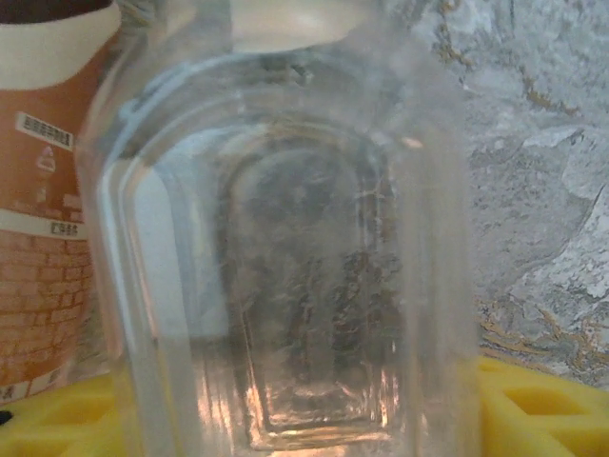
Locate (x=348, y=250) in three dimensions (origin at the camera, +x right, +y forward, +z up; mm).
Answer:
(12, 105, -6)

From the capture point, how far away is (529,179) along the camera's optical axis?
10.3 cm

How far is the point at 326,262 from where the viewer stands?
10.6 centimetres

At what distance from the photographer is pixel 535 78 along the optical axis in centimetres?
10.0

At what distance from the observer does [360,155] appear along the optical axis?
102 millimetres

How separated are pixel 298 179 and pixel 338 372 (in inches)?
2.27

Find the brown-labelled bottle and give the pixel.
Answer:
(38, 190)

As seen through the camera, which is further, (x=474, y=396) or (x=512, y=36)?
(x=512, y=36)

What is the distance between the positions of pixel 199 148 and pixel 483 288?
90mm

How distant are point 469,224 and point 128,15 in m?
0.108

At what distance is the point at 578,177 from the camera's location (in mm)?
103

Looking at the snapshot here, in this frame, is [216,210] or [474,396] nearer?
[474,396]

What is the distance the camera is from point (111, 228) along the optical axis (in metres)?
0.099

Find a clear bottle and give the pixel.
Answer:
(285, 248)

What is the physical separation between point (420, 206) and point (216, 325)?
6.7cm

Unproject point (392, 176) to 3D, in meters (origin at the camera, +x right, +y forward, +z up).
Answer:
(0.024, 0.103, 0.014)

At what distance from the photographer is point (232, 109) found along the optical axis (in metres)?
0.101

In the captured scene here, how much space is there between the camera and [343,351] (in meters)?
0.108
